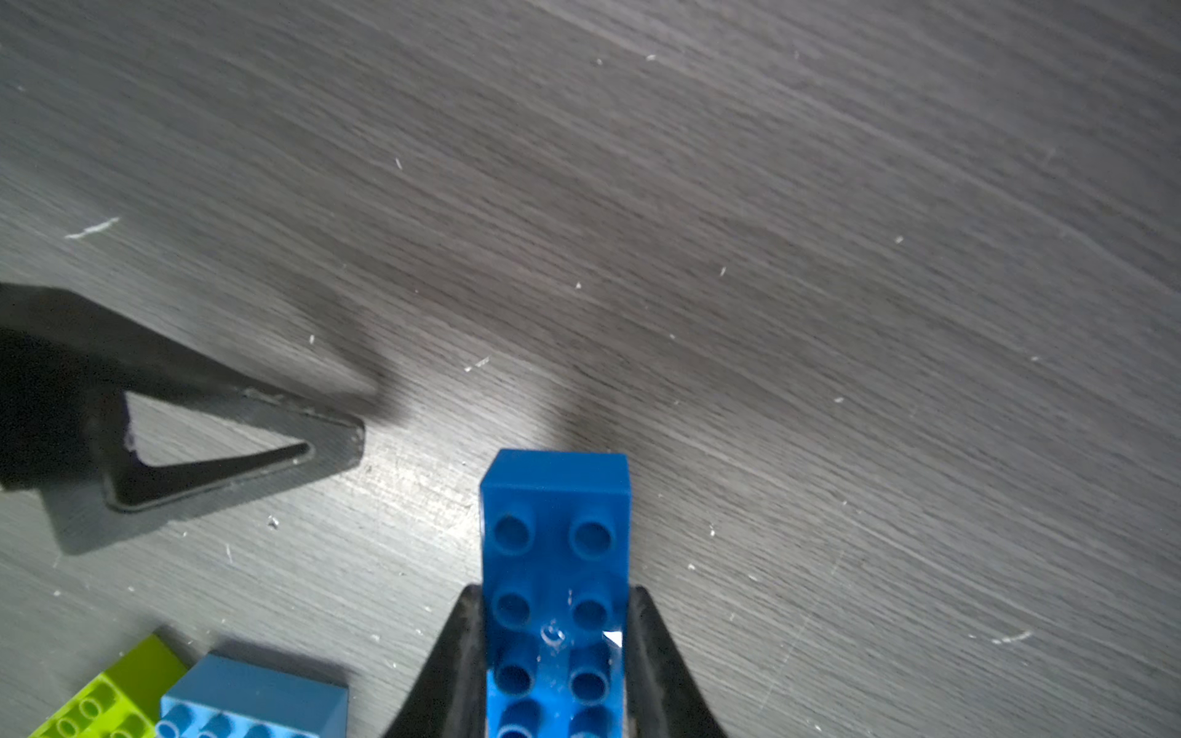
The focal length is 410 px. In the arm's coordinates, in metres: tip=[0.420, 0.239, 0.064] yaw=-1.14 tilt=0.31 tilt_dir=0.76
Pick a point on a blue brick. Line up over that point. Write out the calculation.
Blue brick: at (553, 498)
Going straight down, the gripper lands at: (598, 610)
Gap right in the image: about -0.009 m
Gap up in the image: about 0.030 m
Image right, in the arm's axes = (cos(yaw), sin(yaw)) = (cos(-1.14), sin(-1.14)) = (0.418, -0.909)
Image up, in the arm's axes = (-sin(yaw), cos(yaw)) = (0.909, 0.418)
Move = gap right * image right + gap up * image up = -0.009 * (0.418, -0.909) + 0.030 * (0.909, 0.418) = (0.024, 0.021) m
Target = tip + move = (0.420, 0.239) + (0.024, 0.021) = (0.444, 0.260) m
Distance to move = sqrt(0.024^2 + 0.021^2) = 0.032 m
Lined up before the move (within 0.02 m)? 0.032 >= 0.02, so no
